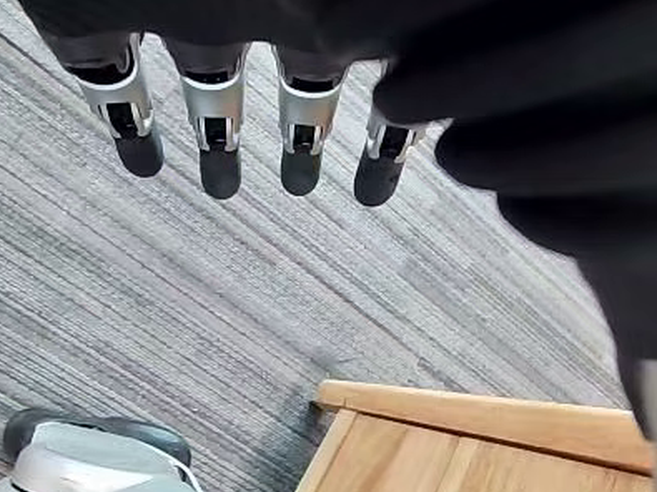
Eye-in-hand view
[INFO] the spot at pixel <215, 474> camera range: 52.3cm.
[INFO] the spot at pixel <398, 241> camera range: 67.0cm.
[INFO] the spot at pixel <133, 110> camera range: 14.5cm.
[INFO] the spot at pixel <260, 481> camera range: 53.7cm.
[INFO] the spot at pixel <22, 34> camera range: 52.7cm.
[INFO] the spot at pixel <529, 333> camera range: 73.4cm.
